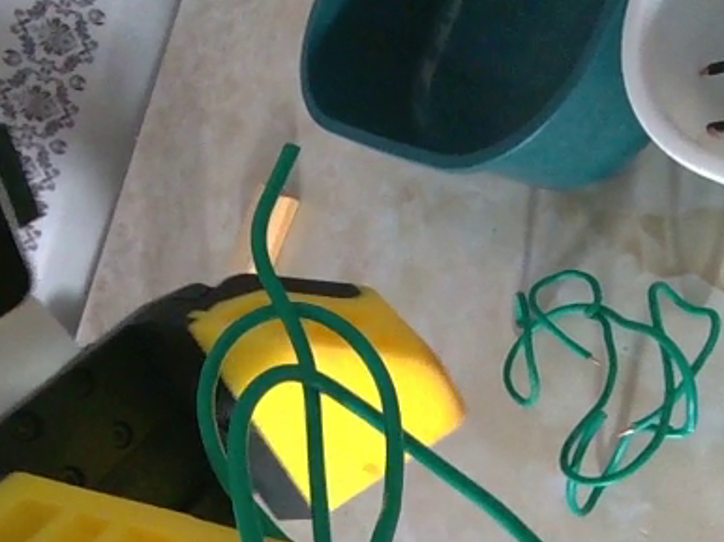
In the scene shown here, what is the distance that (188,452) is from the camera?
0.178 meters

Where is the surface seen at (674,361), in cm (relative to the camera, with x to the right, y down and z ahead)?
(10.3, 3.0, 24.0)

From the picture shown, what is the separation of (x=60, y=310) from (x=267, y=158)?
358 mm

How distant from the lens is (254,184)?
47.7cm

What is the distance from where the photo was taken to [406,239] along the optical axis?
1.167ft

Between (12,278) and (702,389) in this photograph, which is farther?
(702,389)

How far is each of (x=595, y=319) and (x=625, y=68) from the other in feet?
0.320

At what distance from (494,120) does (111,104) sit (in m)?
0.481

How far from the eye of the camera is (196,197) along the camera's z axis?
53.7 cm

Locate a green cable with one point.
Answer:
[387,422]

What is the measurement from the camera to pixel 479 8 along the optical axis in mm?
348

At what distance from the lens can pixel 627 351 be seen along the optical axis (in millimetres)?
255

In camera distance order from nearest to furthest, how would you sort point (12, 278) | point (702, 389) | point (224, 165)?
point (12, 278)
point (702, 389)
point (224, 165)

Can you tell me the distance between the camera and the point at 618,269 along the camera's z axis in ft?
0.871

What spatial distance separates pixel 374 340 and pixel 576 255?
15.5 cm

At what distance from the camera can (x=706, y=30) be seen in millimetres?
216

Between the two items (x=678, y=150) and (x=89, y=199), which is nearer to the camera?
(x=678, y=150)

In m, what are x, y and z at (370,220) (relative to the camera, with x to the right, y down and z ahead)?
(0.004, -0.025, 0.379)
